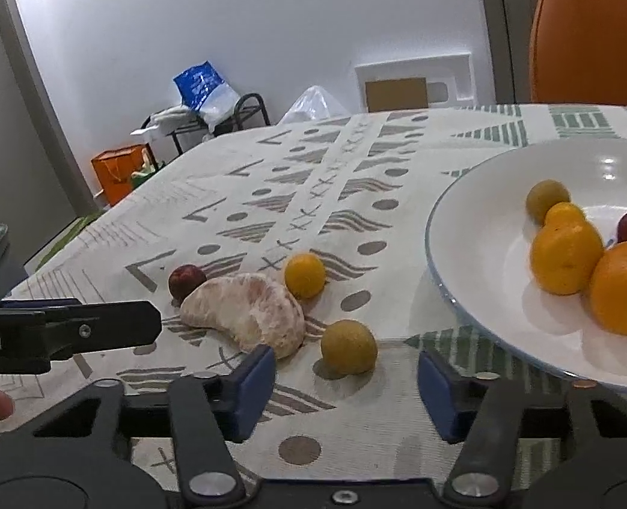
Question: For this photo, is the point at 190,330 or the point at 198,12 closer to the camera?
Answer: the point at 190,330

Question: distance camera the point at 624,50
No need to be exact.
Answer: 50 cm

Question: Say which is nearer to the lens: the point at 210,313 or the point at 305,240.
Answer: the point at 210,313

